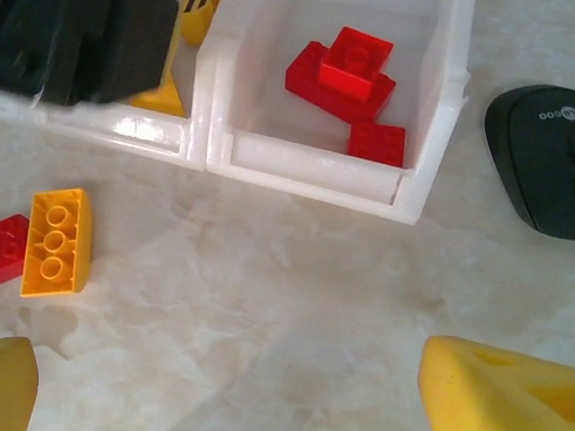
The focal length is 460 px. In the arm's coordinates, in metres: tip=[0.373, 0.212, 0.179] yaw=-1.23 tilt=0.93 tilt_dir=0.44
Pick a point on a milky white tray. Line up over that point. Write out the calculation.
Milky white tray: pixel (438, 152)
Going straight down, the gripper lands at: (269, 398)
Error right in the picture ≈ 0.089 m
Error up in the picture ≈ 0.105 m
Picture right, in the arm's axes = (cos(yaw), sin(yaw)) = (cos(-1.23), sin(-1.23)) = (0.334, -0.942)
Picture up, in the arm's axes = (-sin(yaw), cos(yaw)) = (0.942, 0.334)
Move = error right * picture right + error up * picture up = 0.089 * (0.334, -0.942) + 0.105 * (0.942, 0.334) = (0.129, -0.049) m
New position = tip + move = (0.373, 0.212) + (0.129, -0.049) = (0.502, 0.163) m
Length of the move = sqrt(0.129^2 + (-0.049)^2) = 0.138 m
Already lined up (within 0.02 m)? 0.138 >= 0.02, so no
